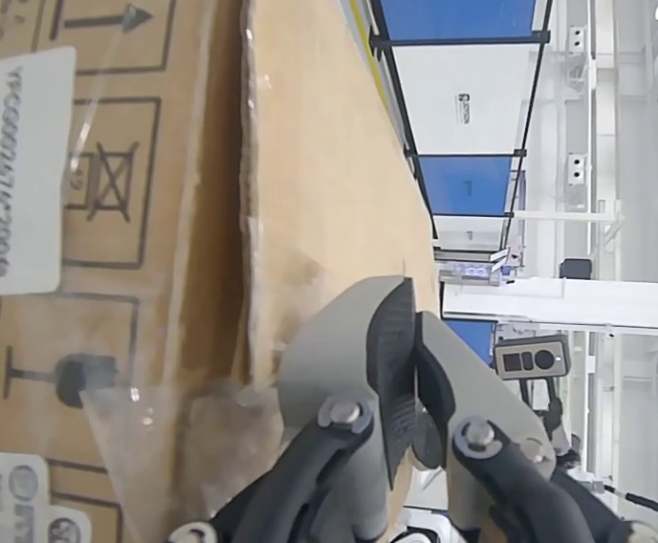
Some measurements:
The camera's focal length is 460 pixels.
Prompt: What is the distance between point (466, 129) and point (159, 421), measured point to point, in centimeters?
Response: ~385.6 centimeters

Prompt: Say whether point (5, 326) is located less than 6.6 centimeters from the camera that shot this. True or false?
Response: false

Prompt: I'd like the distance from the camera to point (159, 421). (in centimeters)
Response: ~8.4 centimeters

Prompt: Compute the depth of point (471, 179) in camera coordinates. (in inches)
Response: ~165.5 inches

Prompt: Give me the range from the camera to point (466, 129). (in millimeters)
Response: ~3591 millimeters

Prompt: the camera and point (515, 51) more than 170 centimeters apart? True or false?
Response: true

